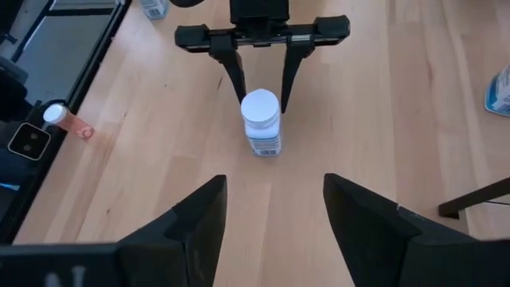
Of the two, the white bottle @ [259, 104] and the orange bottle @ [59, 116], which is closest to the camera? The white bottle.
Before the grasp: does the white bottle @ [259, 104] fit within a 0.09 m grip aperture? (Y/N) Y.
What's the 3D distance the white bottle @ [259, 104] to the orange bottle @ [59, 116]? About 0.272 m.
